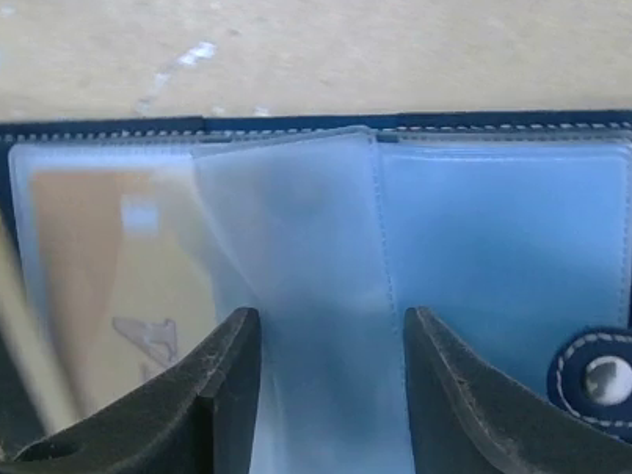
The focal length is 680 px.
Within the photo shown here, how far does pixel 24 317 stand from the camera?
14.9 centimetres

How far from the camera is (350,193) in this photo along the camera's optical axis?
14.8cm

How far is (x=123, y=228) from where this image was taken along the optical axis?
0.164 meters

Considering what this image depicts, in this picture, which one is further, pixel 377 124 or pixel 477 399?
pixel 377 124

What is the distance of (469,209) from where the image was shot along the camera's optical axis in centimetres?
14.4

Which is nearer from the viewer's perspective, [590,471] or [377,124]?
[590,471]

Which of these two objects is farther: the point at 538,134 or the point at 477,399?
the point at 538,134

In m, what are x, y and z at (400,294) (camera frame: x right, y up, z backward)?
(0.019, -0.013, -0.150)

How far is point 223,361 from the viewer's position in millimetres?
108

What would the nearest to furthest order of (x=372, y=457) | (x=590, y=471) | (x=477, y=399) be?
(x=590, y=471) < (x=477, y=399) < (x=372, y=457)

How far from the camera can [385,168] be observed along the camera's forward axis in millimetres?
146

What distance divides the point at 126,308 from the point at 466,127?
9.1 centimetres

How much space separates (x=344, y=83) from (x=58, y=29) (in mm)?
69

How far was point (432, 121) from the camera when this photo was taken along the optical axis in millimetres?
145

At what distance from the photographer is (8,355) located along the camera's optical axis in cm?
14.7

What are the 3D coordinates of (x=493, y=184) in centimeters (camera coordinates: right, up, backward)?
(3.7, 1.1, -14.2)

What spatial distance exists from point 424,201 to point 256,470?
0.079 metres

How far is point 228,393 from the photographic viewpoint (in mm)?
103

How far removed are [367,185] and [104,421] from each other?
79 millimetres

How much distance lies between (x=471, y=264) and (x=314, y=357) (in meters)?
0.042

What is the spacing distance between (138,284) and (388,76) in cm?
7.6

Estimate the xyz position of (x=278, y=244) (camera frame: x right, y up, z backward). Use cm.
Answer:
(-0.8, -0.2, -15.4)

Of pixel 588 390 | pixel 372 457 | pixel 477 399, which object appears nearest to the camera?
pixel 477 399
